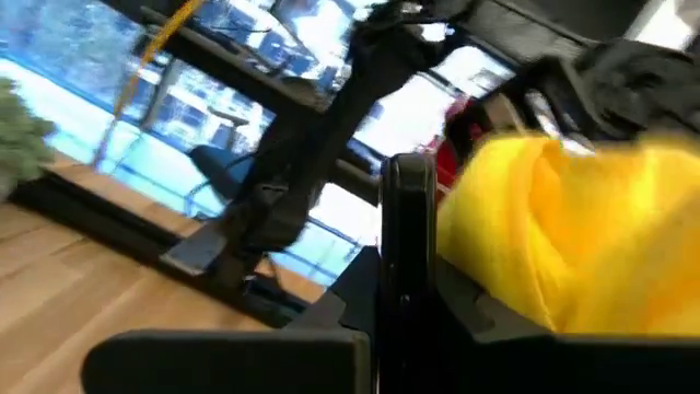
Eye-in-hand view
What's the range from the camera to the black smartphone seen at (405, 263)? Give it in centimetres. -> 7.3 cm.
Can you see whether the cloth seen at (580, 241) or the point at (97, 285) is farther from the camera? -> The point at (97, 285).
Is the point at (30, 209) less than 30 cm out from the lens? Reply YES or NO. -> NO.
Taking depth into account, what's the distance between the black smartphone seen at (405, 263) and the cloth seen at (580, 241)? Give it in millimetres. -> 44 mm.
